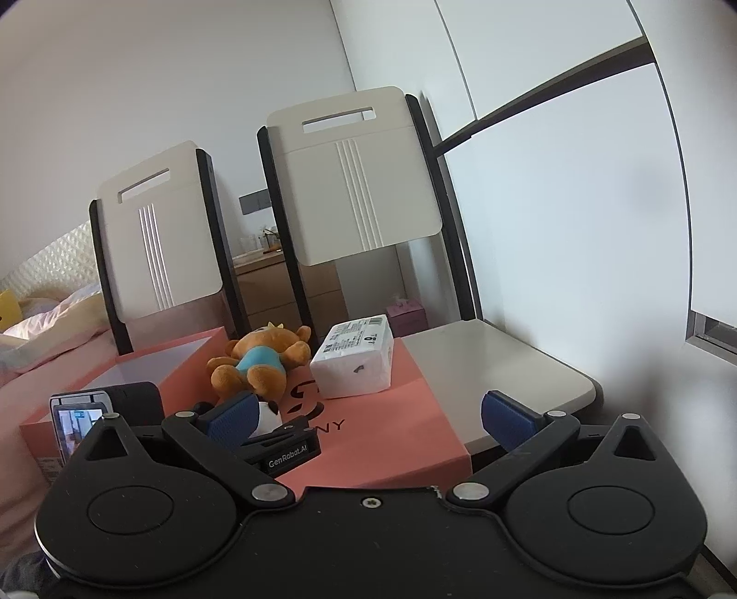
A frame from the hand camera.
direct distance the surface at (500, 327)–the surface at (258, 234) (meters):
1.211
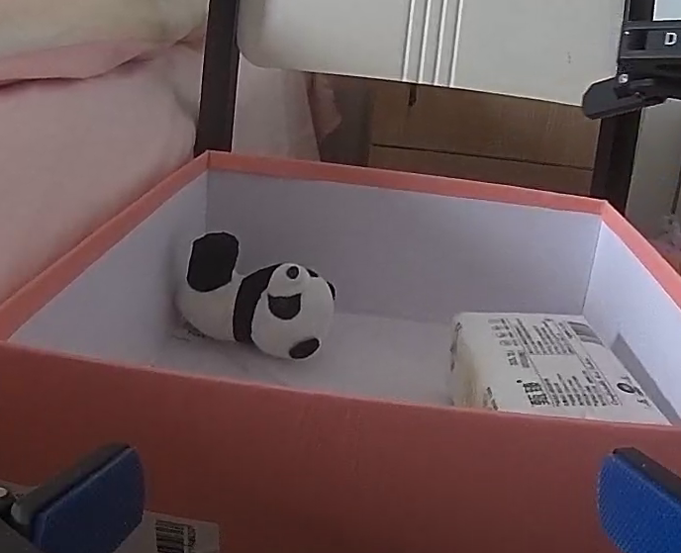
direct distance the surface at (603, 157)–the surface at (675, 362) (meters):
0.243
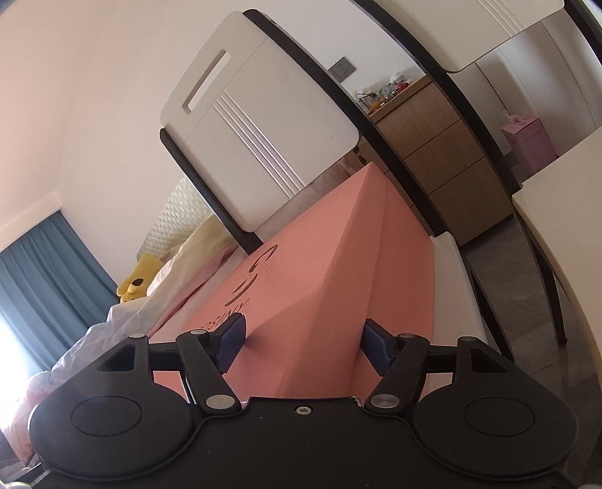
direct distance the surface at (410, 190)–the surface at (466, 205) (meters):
0.593
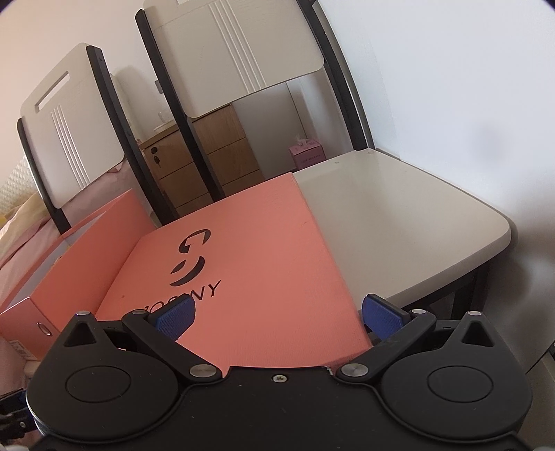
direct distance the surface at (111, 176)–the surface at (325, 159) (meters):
0.896
